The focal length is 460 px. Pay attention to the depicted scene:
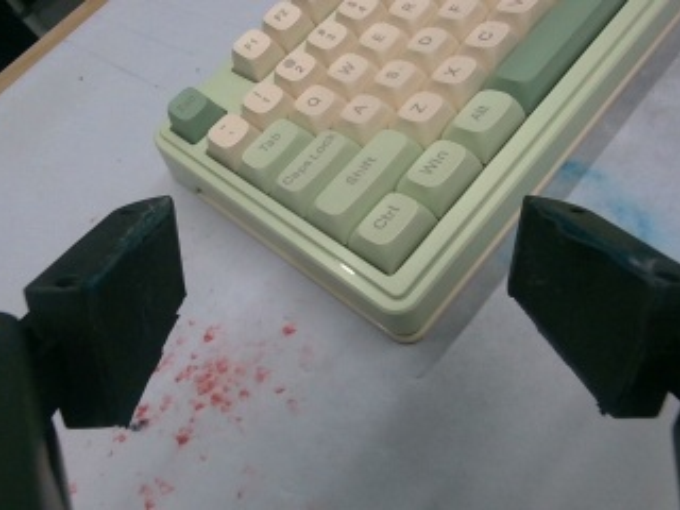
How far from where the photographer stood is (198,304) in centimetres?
17.9

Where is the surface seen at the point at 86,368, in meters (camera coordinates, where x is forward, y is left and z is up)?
(0.071, 0.040, -0.018)

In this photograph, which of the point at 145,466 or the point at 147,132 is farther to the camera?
the point at 147,132

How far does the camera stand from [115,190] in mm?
233

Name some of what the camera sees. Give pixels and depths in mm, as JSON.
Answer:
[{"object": "Ctrl key", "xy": [392, 224], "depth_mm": 135}]

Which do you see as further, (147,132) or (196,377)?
(147,132)

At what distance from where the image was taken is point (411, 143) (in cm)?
14.9

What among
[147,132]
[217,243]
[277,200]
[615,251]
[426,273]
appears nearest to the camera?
[615,251]

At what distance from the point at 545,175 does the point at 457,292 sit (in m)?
0.049

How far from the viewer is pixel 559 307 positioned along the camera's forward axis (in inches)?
3.55

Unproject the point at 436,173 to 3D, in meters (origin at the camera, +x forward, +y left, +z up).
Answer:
(0.140, -0.029, 0.025)

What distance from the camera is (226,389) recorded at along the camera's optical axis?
0.156 meters

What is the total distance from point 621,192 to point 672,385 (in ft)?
0.304

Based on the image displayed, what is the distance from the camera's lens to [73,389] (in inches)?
2.83

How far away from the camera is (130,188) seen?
0.231m

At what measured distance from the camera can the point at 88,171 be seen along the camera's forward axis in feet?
0.822
